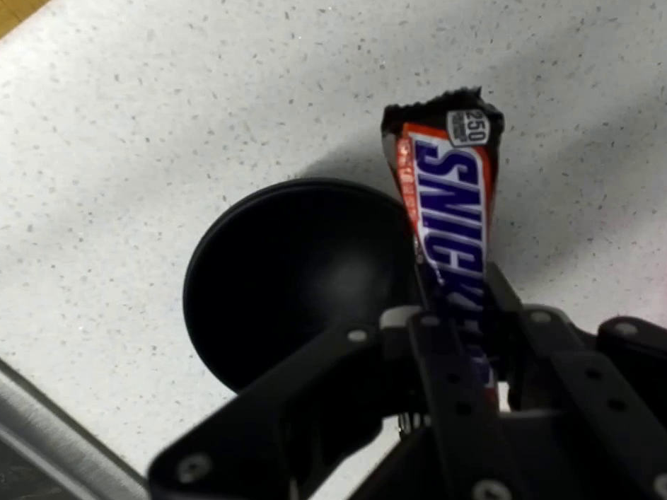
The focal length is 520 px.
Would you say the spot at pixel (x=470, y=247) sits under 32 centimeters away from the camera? Yep
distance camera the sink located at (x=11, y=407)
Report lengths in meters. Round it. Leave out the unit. 0.33
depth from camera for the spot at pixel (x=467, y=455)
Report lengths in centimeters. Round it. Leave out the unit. 8
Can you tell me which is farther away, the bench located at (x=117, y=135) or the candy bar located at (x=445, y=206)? bench
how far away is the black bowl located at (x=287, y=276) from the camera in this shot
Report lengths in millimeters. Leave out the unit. 258
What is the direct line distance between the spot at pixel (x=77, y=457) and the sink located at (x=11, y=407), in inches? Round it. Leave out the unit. 2
